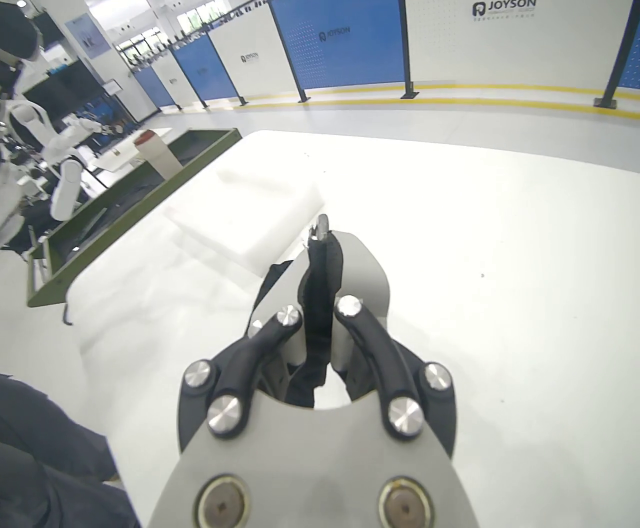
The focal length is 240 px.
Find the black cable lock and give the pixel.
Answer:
(321, 299)

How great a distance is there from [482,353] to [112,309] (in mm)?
522

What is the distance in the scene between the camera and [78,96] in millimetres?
3861

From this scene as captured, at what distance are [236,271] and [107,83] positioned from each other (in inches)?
253.55

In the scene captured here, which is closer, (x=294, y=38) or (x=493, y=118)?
(x=493, y=118)

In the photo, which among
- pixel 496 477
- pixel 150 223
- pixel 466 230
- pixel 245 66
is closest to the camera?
pixel 496 477

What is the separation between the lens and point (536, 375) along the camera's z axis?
17.7 centimetres

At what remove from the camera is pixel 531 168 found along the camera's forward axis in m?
0.298

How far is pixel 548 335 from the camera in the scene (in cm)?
18.9

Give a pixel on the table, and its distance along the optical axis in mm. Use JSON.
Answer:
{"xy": [501, 241], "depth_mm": 253}

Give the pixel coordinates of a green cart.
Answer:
(162,184)

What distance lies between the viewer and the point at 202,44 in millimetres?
3121

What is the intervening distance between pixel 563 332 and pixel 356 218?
0.803 feet

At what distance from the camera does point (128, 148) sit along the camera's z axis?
1.897 meters

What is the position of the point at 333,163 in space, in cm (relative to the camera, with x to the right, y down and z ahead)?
(2.8, -16.9, 44.4)

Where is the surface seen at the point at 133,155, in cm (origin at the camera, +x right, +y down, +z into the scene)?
(-139.8, -74.9, 173.5)

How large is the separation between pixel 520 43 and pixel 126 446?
8.867 feet

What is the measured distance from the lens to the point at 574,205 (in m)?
0.249

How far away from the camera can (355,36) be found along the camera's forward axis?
83.84 inches

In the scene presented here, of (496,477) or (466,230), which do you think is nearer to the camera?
(496,477)
